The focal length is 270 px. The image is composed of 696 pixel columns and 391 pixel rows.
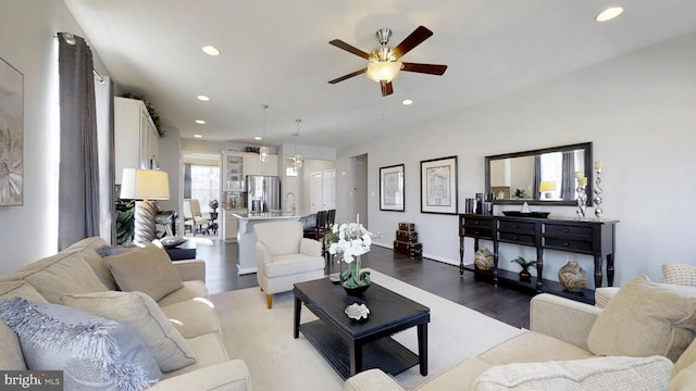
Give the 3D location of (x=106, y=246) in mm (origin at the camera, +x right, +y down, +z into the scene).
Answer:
(-1741, 364, 1963)

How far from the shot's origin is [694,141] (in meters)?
2.56

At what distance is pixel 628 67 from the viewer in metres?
2.92

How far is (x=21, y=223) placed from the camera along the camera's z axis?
170 cm

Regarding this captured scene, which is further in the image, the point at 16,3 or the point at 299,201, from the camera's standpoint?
the point at 299,201

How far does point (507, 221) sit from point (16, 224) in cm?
454

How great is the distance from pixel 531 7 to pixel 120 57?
3.99m

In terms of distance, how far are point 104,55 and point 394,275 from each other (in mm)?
4446

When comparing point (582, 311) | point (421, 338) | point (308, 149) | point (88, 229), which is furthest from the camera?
point (308, 149)

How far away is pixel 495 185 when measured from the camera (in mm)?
4160

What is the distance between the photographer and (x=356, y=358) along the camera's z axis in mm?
1544

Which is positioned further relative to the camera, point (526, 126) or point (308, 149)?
point (308, 149)

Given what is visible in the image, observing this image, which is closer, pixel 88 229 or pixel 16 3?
pixel 16 3

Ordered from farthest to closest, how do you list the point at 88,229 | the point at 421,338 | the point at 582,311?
1. the point at 88,229
2. the point at 421,338
3. the point at 582,311

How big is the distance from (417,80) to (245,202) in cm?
597

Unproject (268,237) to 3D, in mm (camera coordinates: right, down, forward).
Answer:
(-1006, 527, 3434)

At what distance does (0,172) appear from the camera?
4.69ft

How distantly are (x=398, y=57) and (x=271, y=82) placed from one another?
6.15 ft

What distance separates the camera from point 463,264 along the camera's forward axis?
4.43 meters

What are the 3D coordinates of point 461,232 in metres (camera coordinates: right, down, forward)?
(1.74, 0.58, 4.19)

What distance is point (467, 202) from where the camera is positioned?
4.23 metres

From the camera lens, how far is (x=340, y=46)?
7.00 ft

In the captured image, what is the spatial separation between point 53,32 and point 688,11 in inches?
196
